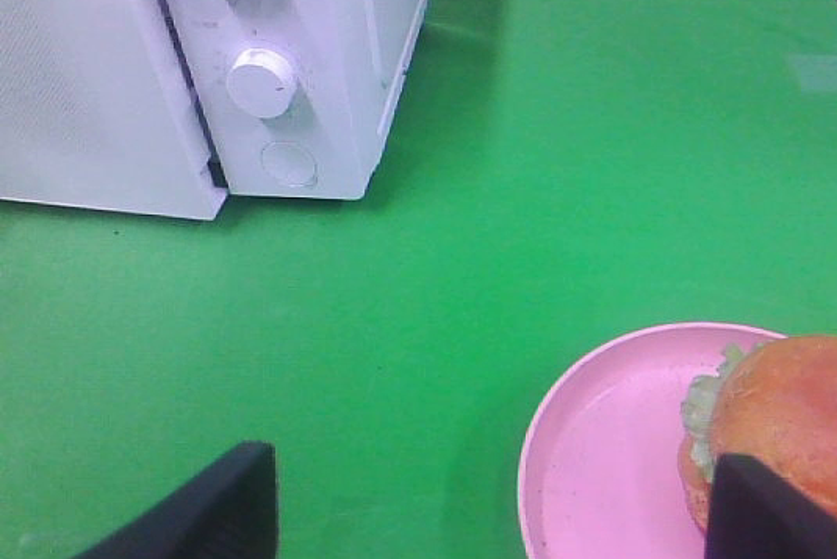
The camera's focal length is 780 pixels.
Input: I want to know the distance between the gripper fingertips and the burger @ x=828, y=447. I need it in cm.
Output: Estimated at 21.4 cm.
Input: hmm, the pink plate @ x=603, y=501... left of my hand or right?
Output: The pink plate @ x=603, y=501? right.
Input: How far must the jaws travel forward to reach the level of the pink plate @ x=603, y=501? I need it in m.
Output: 0.217 m or so.
